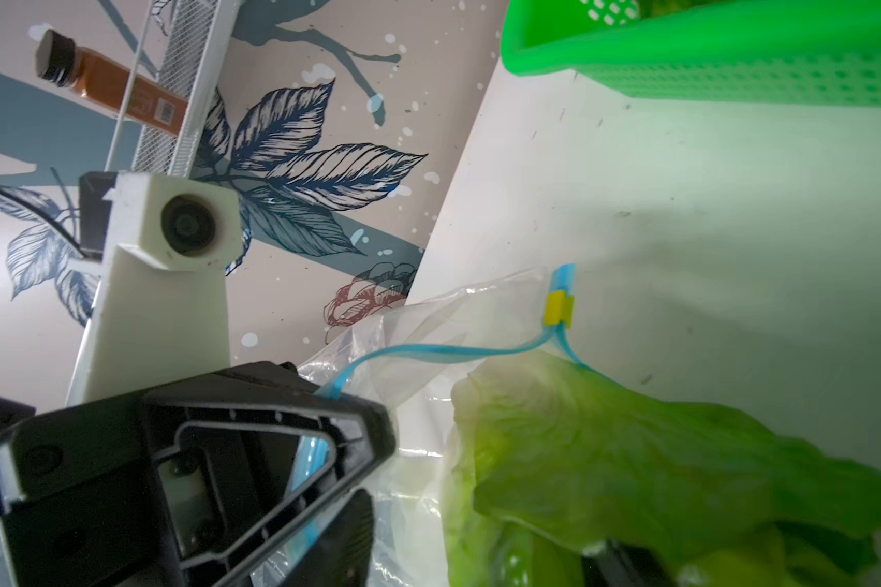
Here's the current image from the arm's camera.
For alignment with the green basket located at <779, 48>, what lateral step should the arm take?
80 mm right

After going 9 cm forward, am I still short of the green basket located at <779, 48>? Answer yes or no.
No

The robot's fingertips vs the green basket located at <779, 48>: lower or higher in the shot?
Lower

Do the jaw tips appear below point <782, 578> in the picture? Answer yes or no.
No

